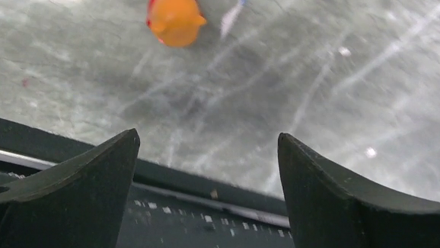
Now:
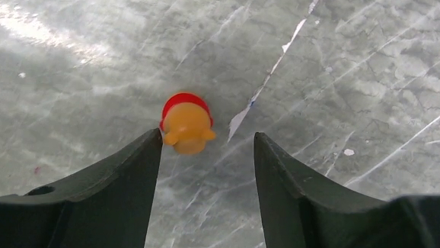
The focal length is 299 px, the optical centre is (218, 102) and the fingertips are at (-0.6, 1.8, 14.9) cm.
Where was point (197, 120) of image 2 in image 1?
[186, 6]
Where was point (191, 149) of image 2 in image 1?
[181, 40]
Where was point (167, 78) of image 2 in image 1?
out of view
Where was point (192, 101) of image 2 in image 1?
out of view
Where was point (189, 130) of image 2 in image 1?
[178, 17]
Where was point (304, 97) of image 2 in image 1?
out of view
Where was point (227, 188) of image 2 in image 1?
[222, 93]
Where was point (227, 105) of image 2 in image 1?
[217, 2]
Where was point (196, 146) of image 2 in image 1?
[186, 34]
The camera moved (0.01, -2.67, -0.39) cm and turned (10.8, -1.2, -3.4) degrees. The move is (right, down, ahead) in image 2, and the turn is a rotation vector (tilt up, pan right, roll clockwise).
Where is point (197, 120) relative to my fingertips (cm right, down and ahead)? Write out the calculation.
Same point in image 1: (186, 6)
Lens distortion: small
Corrected for the turn = (186, 6) rotated by (-10.8, 1.2, 3.4) degrees = (197, 64)
Disparity in y = 64 - 120 = -56 px
Pixels from centre = 64 - 102 = -38 px
Depth = (focal length × move down - pixels from centre × move ahead) / disparity = (299 × (-2.67) - (-38) × (-0.39)) / (-56) = (-798.33 - 14.82) / (-56) = -813.15 / (-56) = 14.5 cm
Right of the camera = (x - centre x) × depth / focal length = (197 - 218) × 14.5 / 299 = -1.0 cm
Down from the camera = (y - centre y) × depth / focal length = (120 - 102) × 14.5 / 299 = 0.9 cm
Offset = (right, down, depth) - fingertips = (-1.0, 0.9, 14.5) - (-0.6, 1.8, 14.9) = (-0.4, -0.9, -0.4) cm
Is that point where the fingertips would close? yes
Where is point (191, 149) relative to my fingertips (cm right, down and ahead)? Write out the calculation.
Same point in image 1: (181, 40)
Lens distortion: small
Corrected for the turn = (181, 40) rotated by (-10.8, 1.2, 3.4) degrees = (190, 95)
Disparity in y = 95 - 149 = -54 px
Pixels from centre = 95 - 102 = -7 px
Depth = (focal length × move down - pixels from centre × move ahead) / disparity = (299 × (-2.67) - (-7) × (-0.39)) / (-54) = (-798.33 - 2.73) / (-54) = -801.06 / (-54) = 14.8 cm
Right of the camera = (x - centre x) × depth / focal length = (191 - 218) × 14.8 / 299 = -1.3 cm
Down from the camera = (y - centre y) × depth / focal length = (149 - 102) × 14.8 / 299 = 2.3 cm
Offset = (right, down, depth) - fingertips = (-1.3, 2.3, 14.8) - (-0.6, 1.8, 14.9) = (-0.7, 0.5, -0.1) cm
Is that point where the fingertips would close? yes
